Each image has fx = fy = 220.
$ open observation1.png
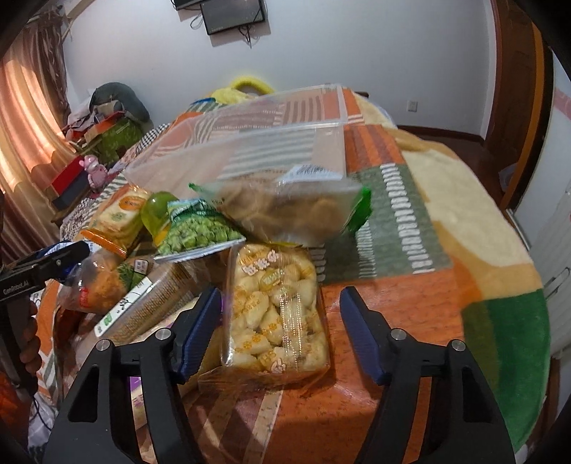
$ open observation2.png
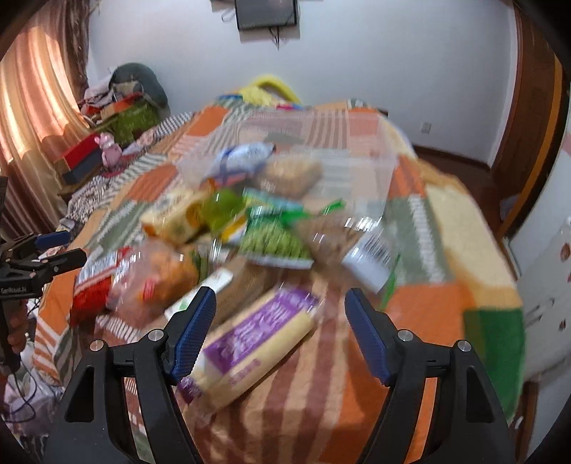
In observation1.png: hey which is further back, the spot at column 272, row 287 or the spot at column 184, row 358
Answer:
the spot at column 272, row 287
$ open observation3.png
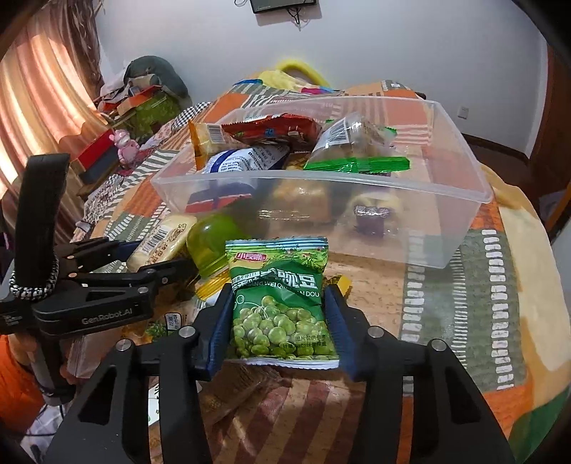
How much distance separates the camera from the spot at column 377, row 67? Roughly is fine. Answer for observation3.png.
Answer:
0.97 m
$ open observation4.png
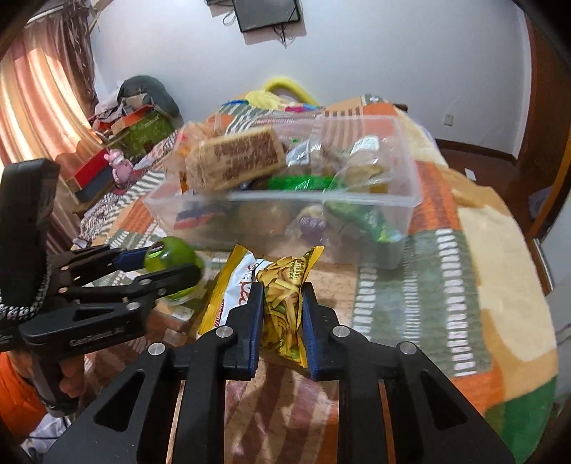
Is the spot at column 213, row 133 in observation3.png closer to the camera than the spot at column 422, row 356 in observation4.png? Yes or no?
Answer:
no
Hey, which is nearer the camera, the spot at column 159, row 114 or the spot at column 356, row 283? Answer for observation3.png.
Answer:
the spot at column 356, row 283
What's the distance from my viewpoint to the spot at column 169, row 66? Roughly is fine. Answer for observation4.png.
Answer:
1.15 m
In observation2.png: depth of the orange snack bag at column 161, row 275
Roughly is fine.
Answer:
0.15 m
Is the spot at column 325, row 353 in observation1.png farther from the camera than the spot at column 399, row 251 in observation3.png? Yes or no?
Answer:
no
